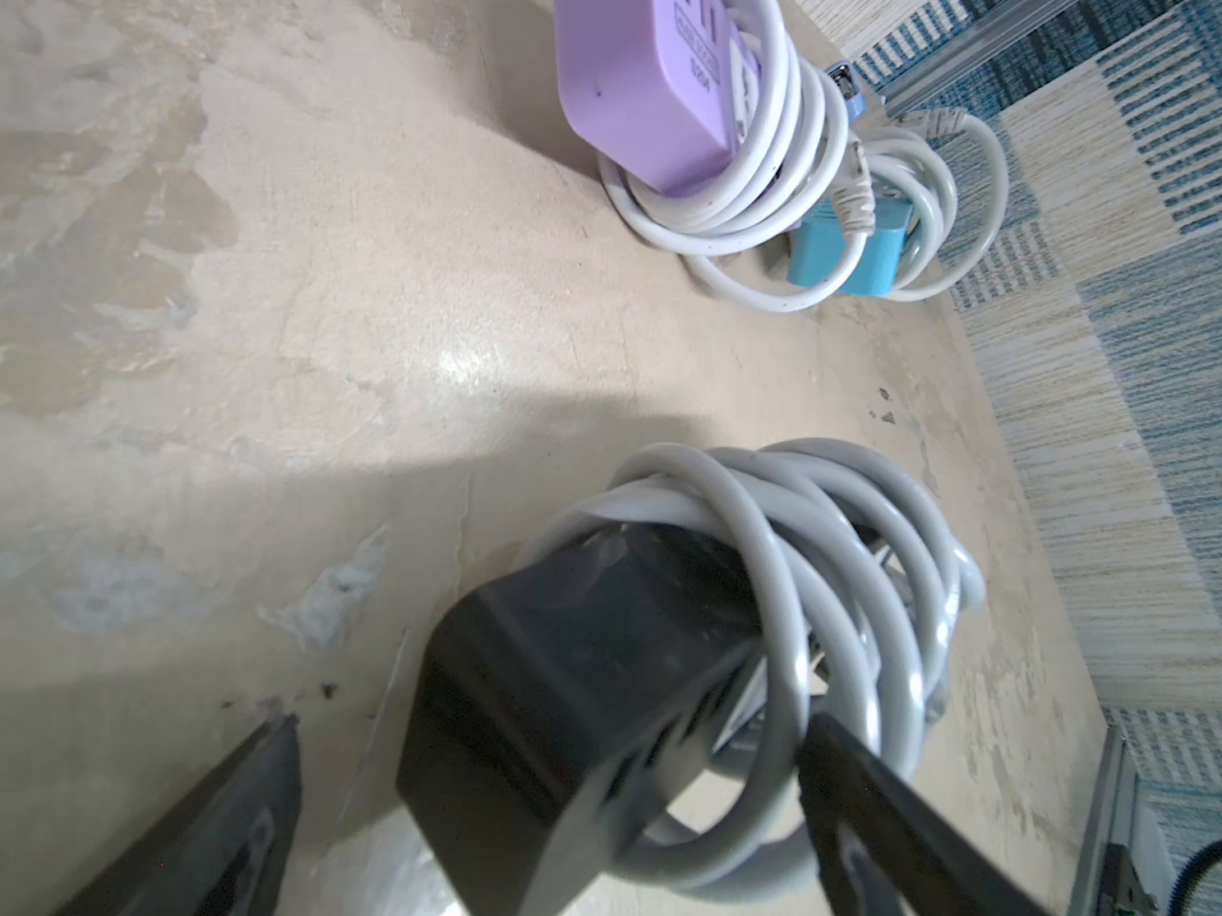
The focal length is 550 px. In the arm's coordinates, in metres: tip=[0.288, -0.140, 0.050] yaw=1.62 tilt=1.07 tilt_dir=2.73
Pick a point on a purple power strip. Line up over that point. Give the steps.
Purple power strip: pixel (657, 67)
Where the gripper would land: (553, 737)
Offset right in the image ≈ 0.010 m
Offset up in the image ≈ 0.142 m
Image right, in the arm's axes = (cos(yaw), sin(yaw)) = (cos(1.62), sin(1.62)) = (-0.049, 0.999)
Image up, in the arm's axes = (-sin(yaw), cos(yaw)) = (-0.999, -0.049)
Move = offset right · image right + offset up · image up = 0.010 · (-0.049, 0.999) + 0.142 · (-0.999, -0.049) = (-0.142, 0.003) m
Goal = tip + move = (0.288, -0.140) + (-0.142, 0.003) = (0.146, -0.137) m
Length of the move = √((-0.142)² + 0.003²) = 0.142 m
Lined up already (within 0.02 m)? 0.142 ≥ 0.02, so no
